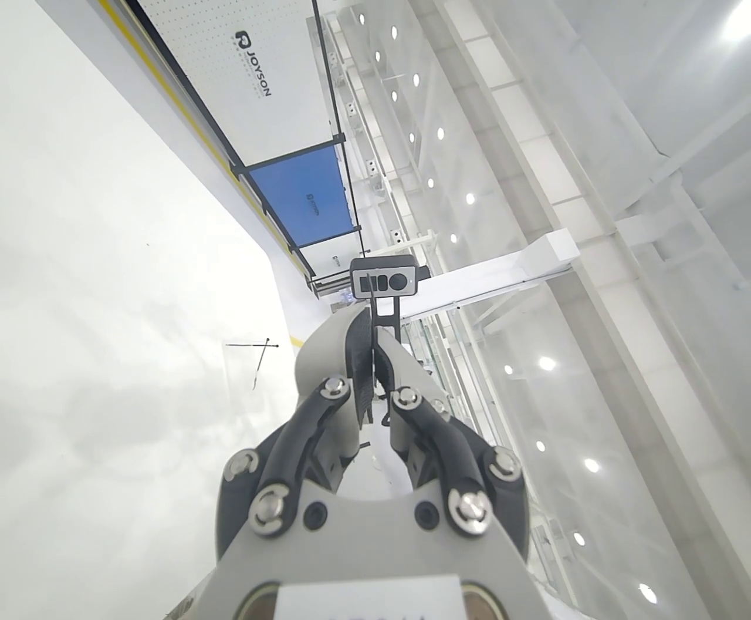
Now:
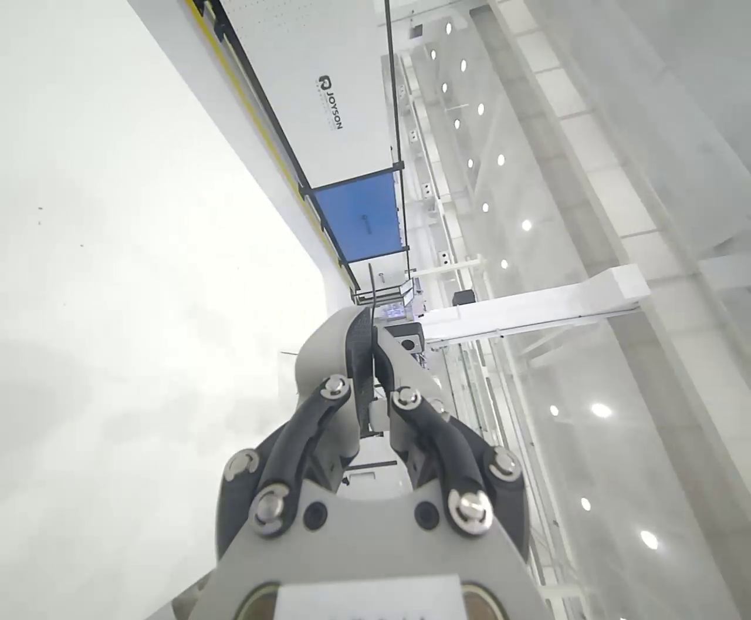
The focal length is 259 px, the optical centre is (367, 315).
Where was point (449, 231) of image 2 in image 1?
[398, 208]
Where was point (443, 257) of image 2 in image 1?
[396, 236]
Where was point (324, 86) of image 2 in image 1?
[242, 43]
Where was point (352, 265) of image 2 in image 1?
[303, 250]
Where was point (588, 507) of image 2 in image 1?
[542, 448]
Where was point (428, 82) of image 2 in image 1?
[360, 50]
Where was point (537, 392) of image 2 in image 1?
[492, 355]
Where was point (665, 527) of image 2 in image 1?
[603, 453]
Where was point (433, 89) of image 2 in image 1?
[366, 58]
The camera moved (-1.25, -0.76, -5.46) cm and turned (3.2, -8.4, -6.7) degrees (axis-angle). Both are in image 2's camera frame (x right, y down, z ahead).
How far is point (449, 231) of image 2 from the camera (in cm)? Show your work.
Same point in image 1: (398, 208)
Lens distortion: small
Without the rotation = (398, 208) rotated by (-3.2, 8.4, 6.7) degrees = (448, 228)
Shift in y = 228 - 231 = -3 px, too small to triangulate
Depth ≈ 479.8 cm
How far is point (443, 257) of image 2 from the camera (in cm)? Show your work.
Same point in image 1: (396, 236)
Lens distortion: small
Without the rotation = (396, 236) rotated by (-3.2, 8.4, 6.7) degrees = (443, 256)
Shift in y = 256 - 257 = -1 px, too small to triangulate
Depth ≈ 464.8 cm
